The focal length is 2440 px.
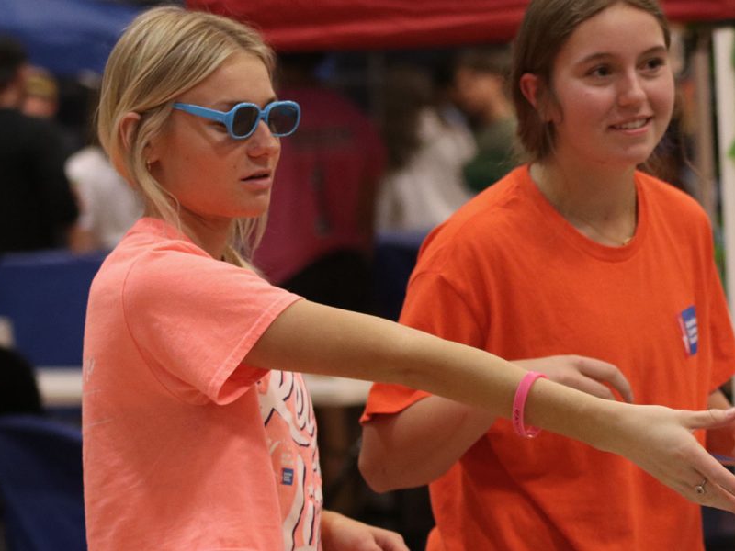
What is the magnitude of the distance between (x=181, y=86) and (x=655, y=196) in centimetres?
142

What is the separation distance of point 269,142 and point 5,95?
1030cm

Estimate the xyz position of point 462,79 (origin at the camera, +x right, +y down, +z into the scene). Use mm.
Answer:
(704, -1452, 18092)

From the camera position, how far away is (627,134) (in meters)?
4.48

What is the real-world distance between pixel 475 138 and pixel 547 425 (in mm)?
12880

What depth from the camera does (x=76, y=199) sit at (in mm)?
13997

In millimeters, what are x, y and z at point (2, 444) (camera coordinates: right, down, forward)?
(-1175, 542, 7867)

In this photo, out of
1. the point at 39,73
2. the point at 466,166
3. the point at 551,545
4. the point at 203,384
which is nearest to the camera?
the point at 203,384

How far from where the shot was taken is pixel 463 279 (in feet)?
14.6

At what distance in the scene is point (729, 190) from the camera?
7075 mm

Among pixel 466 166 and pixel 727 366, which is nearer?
pixel 727 366

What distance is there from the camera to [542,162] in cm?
479

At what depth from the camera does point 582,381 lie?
4.04 m

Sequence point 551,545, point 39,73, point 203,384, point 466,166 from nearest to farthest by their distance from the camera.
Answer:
1. point 203,384
2. point 551,545
3. point 466,166
4. point 39,73

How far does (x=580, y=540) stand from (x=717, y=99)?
3006mm

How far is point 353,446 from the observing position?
1066 centimetres

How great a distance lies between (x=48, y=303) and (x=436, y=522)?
7820mm

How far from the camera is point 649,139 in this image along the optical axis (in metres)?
4.51

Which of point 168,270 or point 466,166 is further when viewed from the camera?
point 466,166

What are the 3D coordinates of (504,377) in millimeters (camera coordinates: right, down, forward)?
(197, 147, 3497)

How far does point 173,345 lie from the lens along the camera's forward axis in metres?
3.51

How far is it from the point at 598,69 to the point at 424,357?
1206 millimetres

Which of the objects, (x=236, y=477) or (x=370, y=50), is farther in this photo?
(x=370, y=50)
